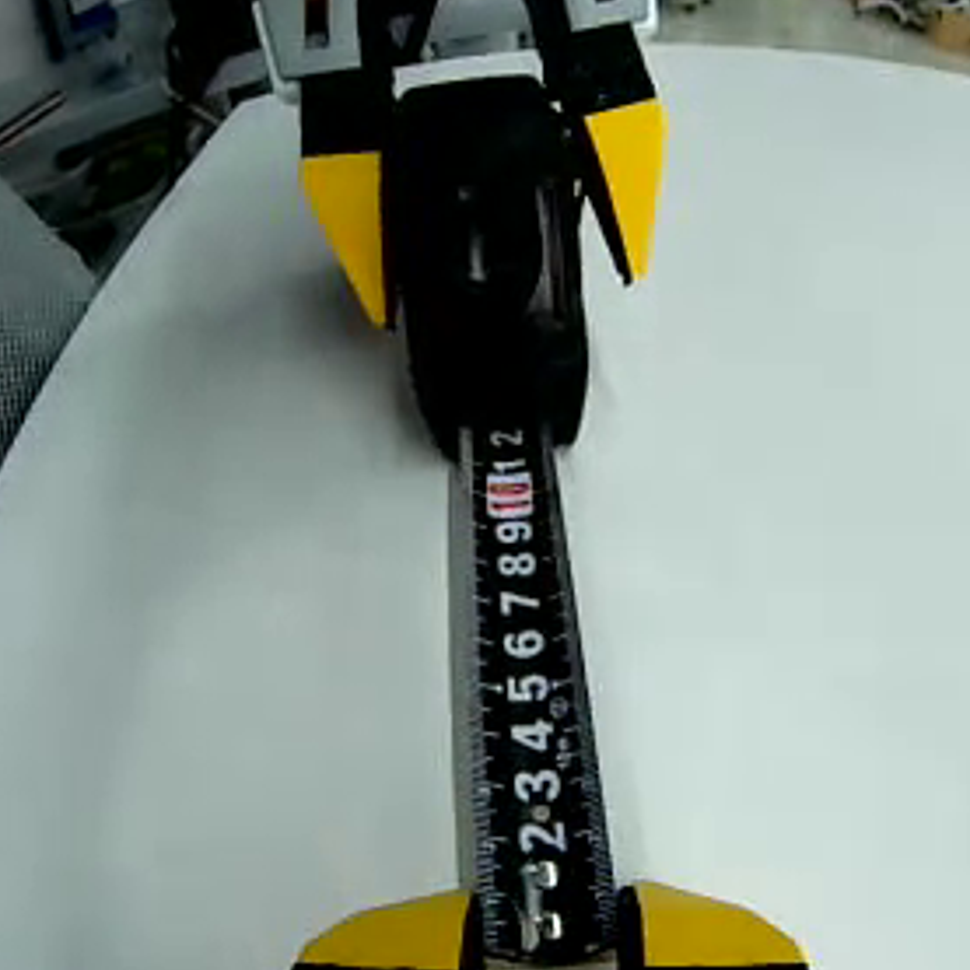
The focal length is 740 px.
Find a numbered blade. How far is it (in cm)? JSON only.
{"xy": [537, 800], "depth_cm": 12.6}
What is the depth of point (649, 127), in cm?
16.9
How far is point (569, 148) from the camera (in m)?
0.175
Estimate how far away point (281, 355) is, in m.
0.239
